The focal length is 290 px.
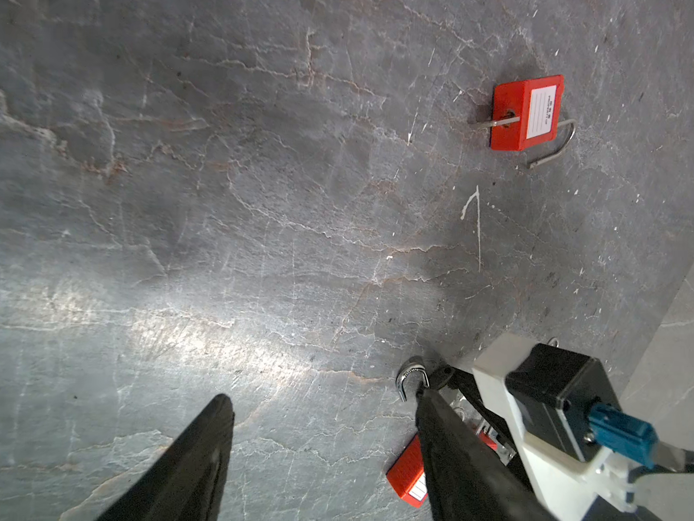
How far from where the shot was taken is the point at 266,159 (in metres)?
0.13

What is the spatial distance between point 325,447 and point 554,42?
31.8 cm

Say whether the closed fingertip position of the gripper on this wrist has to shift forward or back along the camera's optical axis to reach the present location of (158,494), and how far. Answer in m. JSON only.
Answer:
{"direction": "back", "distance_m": 0.037}

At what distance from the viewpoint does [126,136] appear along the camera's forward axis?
3.97 inches

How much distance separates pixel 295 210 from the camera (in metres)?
0.15

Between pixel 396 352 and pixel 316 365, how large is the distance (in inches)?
2.68

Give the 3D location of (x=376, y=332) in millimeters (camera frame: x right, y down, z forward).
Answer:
(20, 46, 206)

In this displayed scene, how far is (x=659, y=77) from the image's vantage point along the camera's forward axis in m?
0.33

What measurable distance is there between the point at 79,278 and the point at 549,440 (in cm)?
22.9

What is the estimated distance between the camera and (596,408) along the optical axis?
15.5cm

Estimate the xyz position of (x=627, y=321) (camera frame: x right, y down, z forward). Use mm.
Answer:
(476, 96, 540)

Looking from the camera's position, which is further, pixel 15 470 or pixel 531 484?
pixel 531 484

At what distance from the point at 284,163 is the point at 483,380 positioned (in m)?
0.15

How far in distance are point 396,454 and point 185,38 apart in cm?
30.4

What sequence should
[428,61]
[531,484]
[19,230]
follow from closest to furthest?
[19,230] → [428,61] → [531,484]

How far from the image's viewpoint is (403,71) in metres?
0.16

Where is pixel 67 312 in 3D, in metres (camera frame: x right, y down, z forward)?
(-0.110, 0.019, 0.107)

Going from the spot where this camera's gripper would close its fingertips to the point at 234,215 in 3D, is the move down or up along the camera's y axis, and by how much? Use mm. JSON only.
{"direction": "up", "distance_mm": 66}

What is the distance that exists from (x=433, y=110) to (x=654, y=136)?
0.37 metres

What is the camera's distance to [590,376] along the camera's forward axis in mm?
149

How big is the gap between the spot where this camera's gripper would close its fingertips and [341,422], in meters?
0.13

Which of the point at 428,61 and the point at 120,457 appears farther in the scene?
the point at 428,61

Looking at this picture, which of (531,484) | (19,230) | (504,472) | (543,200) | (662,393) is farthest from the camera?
(662,393)

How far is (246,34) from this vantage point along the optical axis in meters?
0.11

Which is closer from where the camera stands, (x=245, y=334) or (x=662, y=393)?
(x=245, y=334)

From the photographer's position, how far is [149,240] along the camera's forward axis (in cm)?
11.5

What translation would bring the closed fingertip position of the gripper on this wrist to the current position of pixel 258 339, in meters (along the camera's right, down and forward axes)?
(-0.040, -0.007, 0.061)
